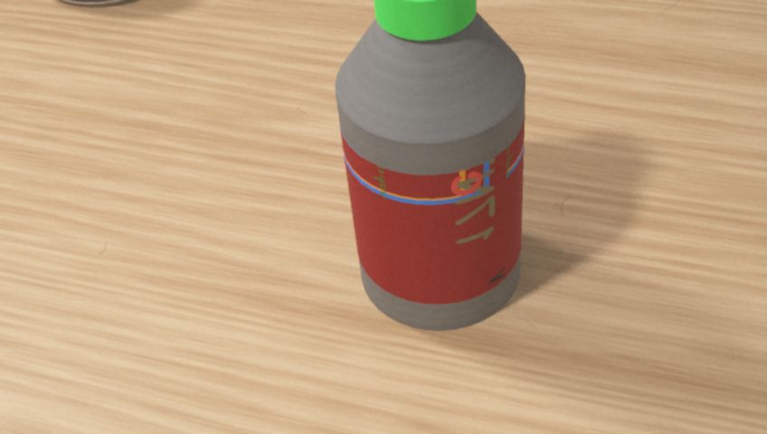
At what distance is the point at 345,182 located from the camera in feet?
1.389

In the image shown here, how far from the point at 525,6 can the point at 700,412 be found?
23.5 centimetres

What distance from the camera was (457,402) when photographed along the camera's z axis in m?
0.345

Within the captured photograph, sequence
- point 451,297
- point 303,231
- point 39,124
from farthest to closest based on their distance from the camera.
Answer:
point 39,124 → point 303,231 → point 451,297

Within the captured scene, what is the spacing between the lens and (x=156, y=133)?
45.4 centimetres

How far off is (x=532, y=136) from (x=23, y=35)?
261 millimetres

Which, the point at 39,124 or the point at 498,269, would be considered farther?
the point at 39,124

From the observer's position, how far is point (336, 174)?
427 millimetres

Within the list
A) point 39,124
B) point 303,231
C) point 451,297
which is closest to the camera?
point 451,297

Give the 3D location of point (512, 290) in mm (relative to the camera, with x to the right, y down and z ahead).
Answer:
(46, 27, 373)

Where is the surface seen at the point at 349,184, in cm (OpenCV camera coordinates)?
(-1.1, -1.1, 34.4)

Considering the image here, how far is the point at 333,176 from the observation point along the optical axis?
1.399 feet

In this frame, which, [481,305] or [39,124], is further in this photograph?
[39,124]

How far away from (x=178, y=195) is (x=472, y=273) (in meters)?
0.141

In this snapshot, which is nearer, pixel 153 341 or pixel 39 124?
pixel 153 341

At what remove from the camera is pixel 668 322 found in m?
0.362

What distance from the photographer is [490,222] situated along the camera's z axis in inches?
13.17

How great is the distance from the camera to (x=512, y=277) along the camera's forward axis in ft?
1.205

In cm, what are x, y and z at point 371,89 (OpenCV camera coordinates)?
(-0.4, -3.8, 30.7)

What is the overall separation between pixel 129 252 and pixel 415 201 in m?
0.139

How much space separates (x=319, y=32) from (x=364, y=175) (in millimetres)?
190

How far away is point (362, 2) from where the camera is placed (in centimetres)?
51.2

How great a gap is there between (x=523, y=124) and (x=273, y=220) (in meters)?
0.127
